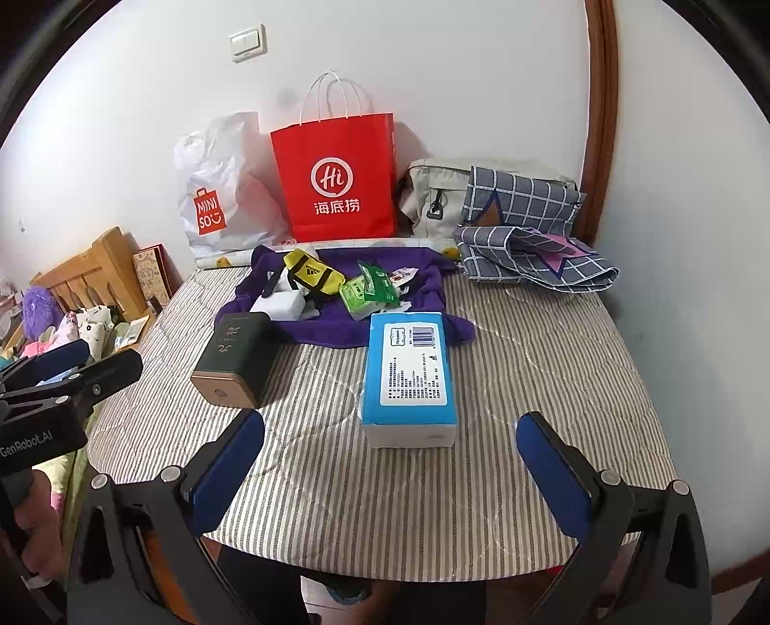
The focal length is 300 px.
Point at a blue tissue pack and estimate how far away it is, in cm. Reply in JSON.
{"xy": [407, 408], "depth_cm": 27.1}
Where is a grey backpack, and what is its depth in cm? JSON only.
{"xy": [434, 185], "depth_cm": 53.3}
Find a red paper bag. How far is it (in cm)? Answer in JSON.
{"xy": [335, 166], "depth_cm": 50.4}
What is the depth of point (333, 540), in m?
0.23
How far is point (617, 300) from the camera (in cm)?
54.4
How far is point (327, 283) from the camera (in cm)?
47.6
